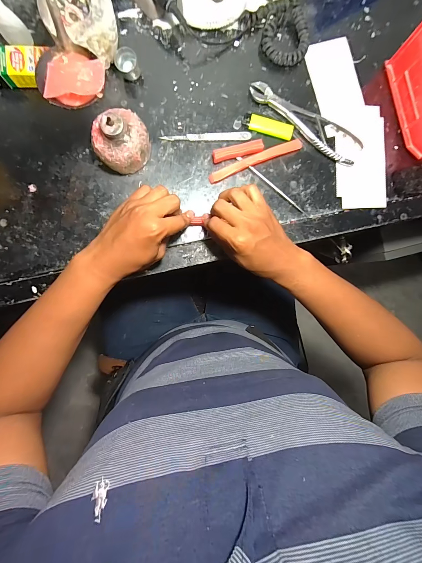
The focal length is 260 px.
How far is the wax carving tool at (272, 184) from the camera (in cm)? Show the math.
Edge pixels: (237, 157), (309, 216)
Physical size across the view ≈ 14.6 cm
Apparent size = sqrt((309 - 237)^2 + (216 - 157)^2) = 93 px
Depth = focal length * physical size / apparent size = 260 * 14.6 / 93 = 40.8 cm
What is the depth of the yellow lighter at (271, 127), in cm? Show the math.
Edge pixels: (243, 119), (293, 134)
Physical size across the view ≈ 8.1 cm
Apparent size = sqrt((293 - 243)^2 + (134 - 119)^2) = 52 px
Depth = focal length * physical size / apparent size = 260 * 8.1 / 52 = 40.5 cm
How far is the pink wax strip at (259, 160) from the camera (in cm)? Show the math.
Edge pixels: (208, 179), (301, 142)
Physical size across the view ≈ 15.4 cm
Apparent size = sqrt((301 - 208)^2 + (179 - 142)^2) = 100 px
Depth = focal length * physical size / apparent size = 260 * 15.4 / 100 = 40.0 cm
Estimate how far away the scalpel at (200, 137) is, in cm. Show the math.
Edge pixels: (159, 138), (252, 136)
Physical size across the view ≈ 14.3 cm
Apparent size = sqrt((252 - 159)^2 + (138 - 136)^2) = 93 px
Depth = focal length * physical size / apparent size = 260 * 14.3 / 93 = 40.0 cm
